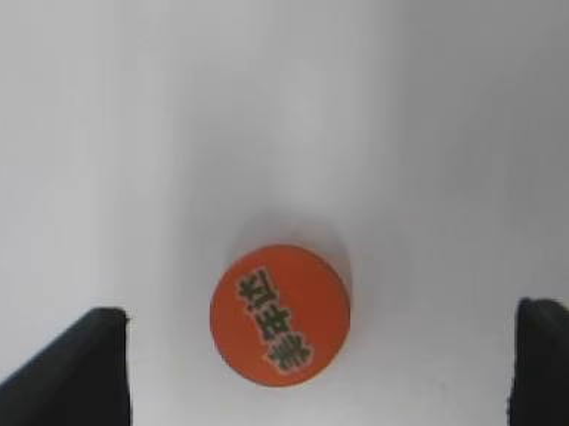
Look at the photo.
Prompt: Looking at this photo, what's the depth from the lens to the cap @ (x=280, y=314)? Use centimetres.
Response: Looks like 14.6 centimetres.

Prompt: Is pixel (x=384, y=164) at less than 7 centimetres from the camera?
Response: No.

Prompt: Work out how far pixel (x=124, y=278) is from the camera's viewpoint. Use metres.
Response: Somewhere near 0.163 metres.

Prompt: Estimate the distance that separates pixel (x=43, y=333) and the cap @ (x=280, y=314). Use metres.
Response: The distance is about 0.058 metres.

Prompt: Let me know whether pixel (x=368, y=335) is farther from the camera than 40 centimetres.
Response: No.

